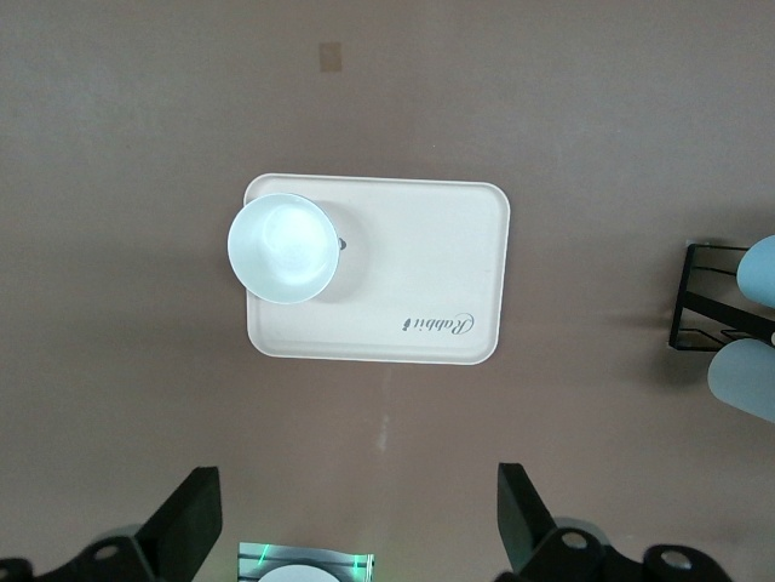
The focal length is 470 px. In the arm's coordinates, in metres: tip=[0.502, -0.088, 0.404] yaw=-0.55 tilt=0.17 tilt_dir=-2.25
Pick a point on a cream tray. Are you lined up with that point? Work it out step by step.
Cream tray: pixel (412, 261)
Going straight down, the gripper lands at: (389, 261)
Error right in the picture ≈ 0.026 m
Error up in the picture ≈ 0.001 m
Picture right, in the arm's axes = (cos(yaw), sin(yaw)) = (cos(-0.55), sin(-0.55)) = (0.853, -0.523)
Picture up, in the arm's axes = (-sin(yaw), cos(yaw)) = (0.523, 0.853)
Move = error right × picture right + error up × picture up = 0.026 × (0.853, -0.523) + 0.001 × (0.523, 0.853) = (0.023, -0.013) m
New position = tip + move = (0.502, -0.088) + (0.023, -0.013) = (0.525, -0.101) m
Distance to move = √(0.023² + (-0.013)²) = 0.026 m
Lined up (within 0.02 m)? 0.026 ≥ 0.02, so no
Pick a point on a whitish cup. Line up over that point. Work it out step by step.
Whitish cup: pixel (282, 250)
Going straight down, the gripper lands at: (389, 261)
Error right in the picture ≈ -0.123 m
Error up in the picture ≈ 0.019 m
Picture right, in the arm's axes = (cos(yaw), sin(yaw)) = (cos(-0.55), sin(-0.55)) = (0.853, -0.523)
Picture up, in the arm's axes = (-sin(yaw), cos(yaw)) = (0.523, 0.853)
Move = error right × picture right + error up × picture up = -0.123 × (0.853, -0.523) + 0.019 × (0.523, 0.853) = (-0.095, 0.081) m
New position = tip + move = (0.502, -0.088) + (-0.095, 0.081) = (0.407, -0.007) m
Distance to move = √((-0.095)² + 0.081²) = 0.125 m
Lined up already (within 0.02 m)? 0.125 ≥ 0.02, so no
